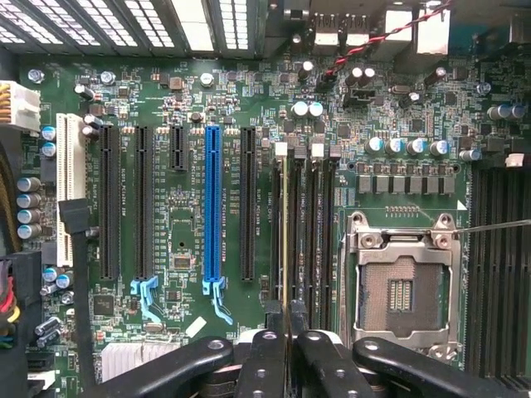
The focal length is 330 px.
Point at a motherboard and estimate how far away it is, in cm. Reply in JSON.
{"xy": [244, 184], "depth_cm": 19.4}
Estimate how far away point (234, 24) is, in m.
0.159
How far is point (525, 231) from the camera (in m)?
0.206
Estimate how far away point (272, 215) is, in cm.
19.9
